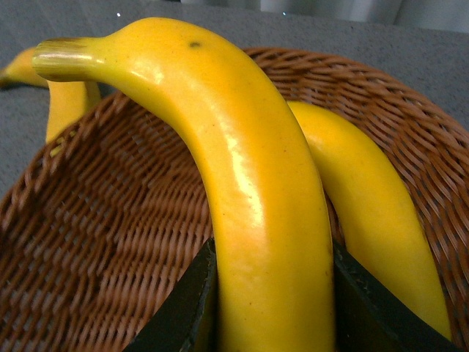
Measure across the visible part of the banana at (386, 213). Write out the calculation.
Actual size ~ 3.9 cm
Endpoints: (343, 231), (412, 203)
Size in pixels = sqrt((412 - 343)**2 + (231 - 203)**2) = 74 px
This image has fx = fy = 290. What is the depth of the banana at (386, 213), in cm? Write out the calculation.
Depth = focal length * actual size / size in pixels = 290 * 3.9 / 74 = 15.3 cm
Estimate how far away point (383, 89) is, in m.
0.18
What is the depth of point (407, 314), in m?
0.06
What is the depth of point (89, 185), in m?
0.18
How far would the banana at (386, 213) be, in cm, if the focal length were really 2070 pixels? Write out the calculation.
Depth = focal length * actual size / size in pixels = 2070 * 3.9 / 74 = 109.1 cm
